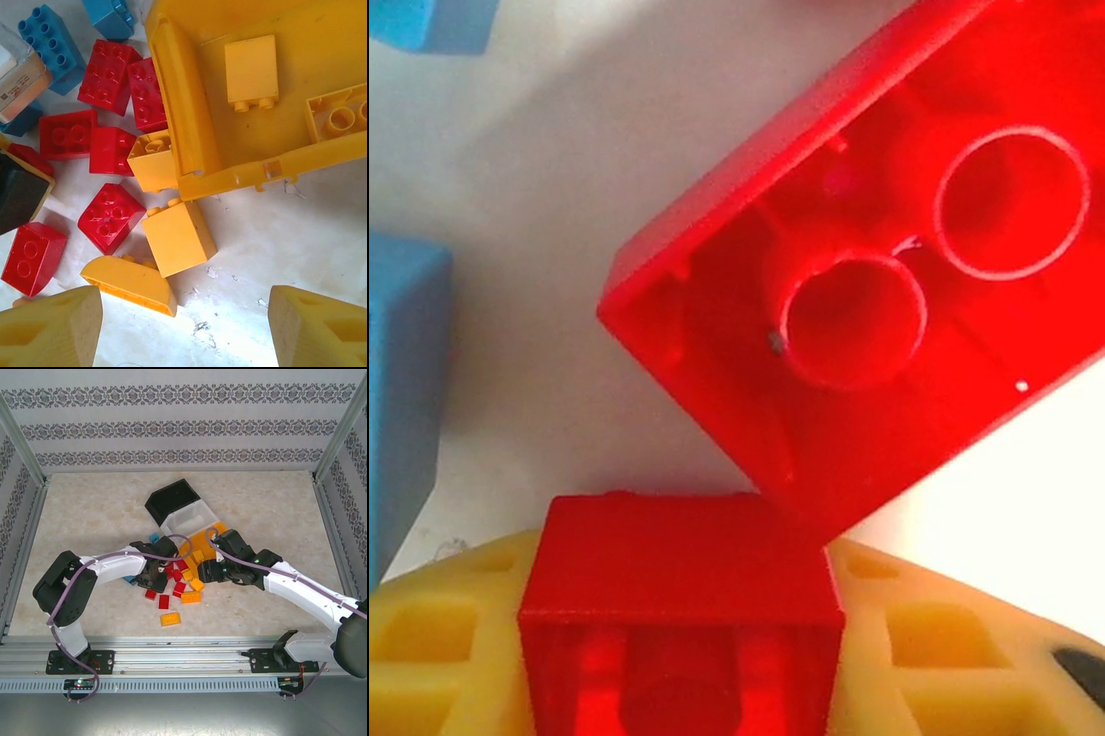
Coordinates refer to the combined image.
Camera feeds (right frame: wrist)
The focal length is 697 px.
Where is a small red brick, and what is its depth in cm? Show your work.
Location: (678, 577)
Edges: (519, 614), (841, 614)
Size in the image = 841 - 519 = 322 px
Physical size ≈ 3.0 cm
Depth = focal length * physical size / size in the image = 697 * 3.0 / 322 = 6.5 cm
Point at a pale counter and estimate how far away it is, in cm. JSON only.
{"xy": [567, 117], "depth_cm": 7.5}
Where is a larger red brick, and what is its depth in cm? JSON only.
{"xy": [927, 223], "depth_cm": 5.7}
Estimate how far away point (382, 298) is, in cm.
6.0
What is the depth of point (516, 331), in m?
0.084
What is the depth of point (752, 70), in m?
0.074
